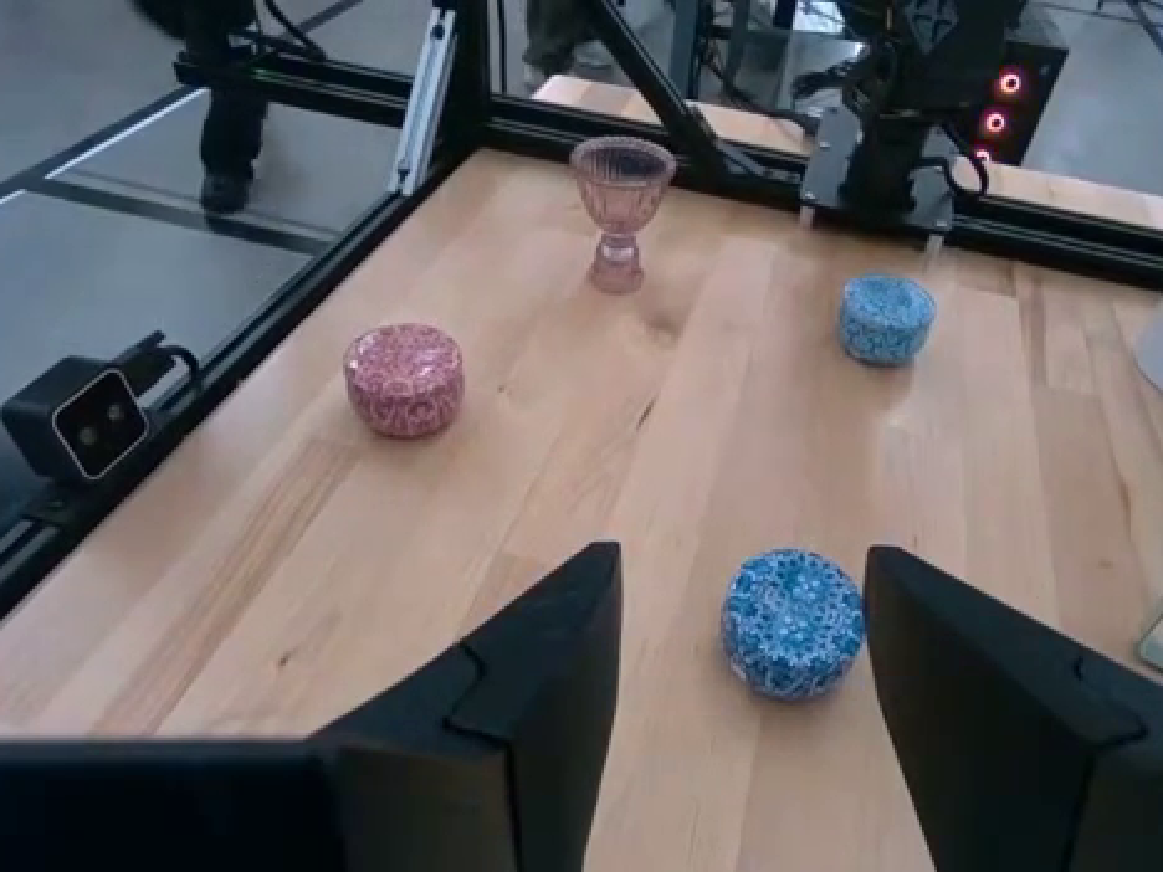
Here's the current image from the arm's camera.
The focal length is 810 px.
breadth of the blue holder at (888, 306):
2.3 inches
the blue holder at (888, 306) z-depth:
20.7 inches
